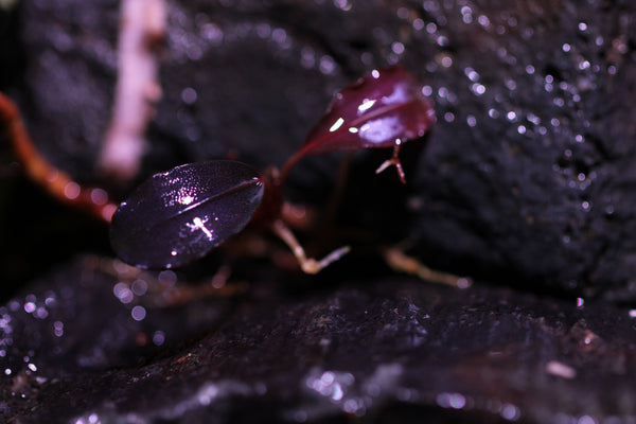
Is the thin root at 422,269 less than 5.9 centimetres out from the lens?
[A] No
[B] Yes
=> A
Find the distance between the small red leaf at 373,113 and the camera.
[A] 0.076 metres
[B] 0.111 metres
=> A
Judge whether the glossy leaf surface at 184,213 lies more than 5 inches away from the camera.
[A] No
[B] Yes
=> A
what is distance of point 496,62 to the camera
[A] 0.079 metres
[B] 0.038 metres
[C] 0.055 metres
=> A
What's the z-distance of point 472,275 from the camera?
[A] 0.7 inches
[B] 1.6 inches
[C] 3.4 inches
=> C
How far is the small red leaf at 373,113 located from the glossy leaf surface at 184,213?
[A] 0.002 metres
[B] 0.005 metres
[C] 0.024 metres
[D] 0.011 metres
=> C
